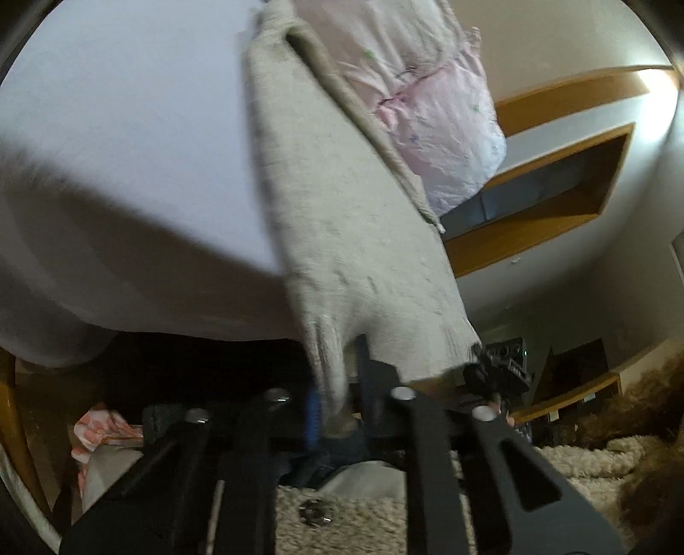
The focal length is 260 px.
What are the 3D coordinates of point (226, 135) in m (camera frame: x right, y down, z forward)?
(-0.048, -0.060, 0.091)

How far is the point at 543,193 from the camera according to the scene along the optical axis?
1.43 m

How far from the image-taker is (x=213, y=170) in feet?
0.26

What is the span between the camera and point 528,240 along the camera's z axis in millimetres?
1474

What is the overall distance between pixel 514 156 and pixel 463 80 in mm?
502

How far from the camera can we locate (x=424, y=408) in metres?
0.07

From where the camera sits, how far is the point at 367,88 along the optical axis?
38.1 cm

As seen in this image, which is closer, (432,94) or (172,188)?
(172,188)

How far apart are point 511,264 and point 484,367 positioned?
1.64 m

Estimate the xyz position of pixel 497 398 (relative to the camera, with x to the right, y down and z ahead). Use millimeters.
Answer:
(271, 209, 373)

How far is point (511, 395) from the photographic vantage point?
0.36m

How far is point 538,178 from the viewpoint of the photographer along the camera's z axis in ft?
4.33

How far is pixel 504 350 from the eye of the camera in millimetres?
429

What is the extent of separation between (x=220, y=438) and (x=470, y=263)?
6.108 ft

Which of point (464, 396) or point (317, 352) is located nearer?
point (317, 352)

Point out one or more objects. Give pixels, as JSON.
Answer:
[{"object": "beige knit sweater", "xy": [342, 205]}, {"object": "pale lavender bed sheet", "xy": [128, 127]}]

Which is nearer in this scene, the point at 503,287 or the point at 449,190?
the point at 449,190

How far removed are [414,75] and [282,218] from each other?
0.51m
